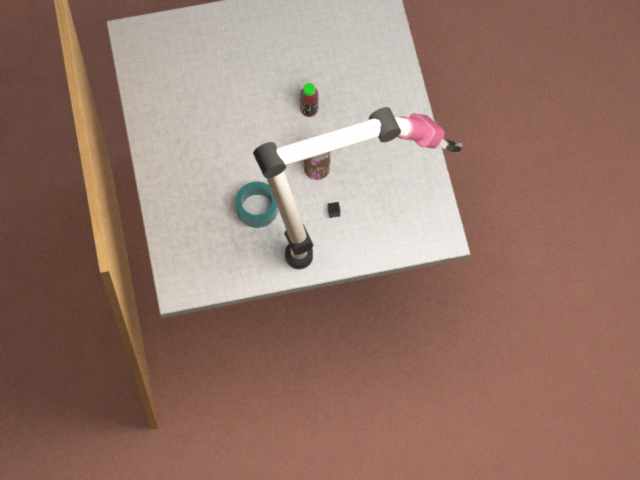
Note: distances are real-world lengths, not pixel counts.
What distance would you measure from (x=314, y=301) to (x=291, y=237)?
43.09 inches

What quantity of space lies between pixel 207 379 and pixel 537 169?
48.65 inches

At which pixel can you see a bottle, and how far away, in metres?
(309,100), 3.964 metres

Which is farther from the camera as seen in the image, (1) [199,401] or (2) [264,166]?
(1) [199,401]

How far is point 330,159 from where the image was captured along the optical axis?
3994 millimetres

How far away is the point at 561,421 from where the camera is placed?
4659mm

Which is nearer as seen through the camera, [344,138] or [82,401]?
[344,138]

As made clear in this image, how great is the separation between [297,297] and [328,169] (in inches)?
36.57

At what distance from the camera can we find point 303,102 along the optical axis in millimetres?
3978

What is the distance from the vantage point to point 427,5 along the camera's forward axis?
520.9 centimetres

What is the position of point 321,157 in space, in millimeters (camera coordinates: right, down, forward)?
(4, -202, 3861)

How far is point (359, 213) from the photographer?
3937 millimetres

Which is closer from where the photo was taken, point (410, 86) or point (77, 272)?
point (410, 86)

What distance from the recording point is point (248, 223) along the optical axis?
390.4cm

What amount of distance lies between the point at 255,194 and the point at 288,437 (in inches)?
38.38

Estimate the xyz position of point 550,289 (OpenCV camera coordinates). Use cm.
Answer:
(70.4, 15.1, 482.1)

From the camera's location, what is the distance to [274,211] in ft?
12.748

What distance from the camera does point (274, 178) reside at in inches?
132.54
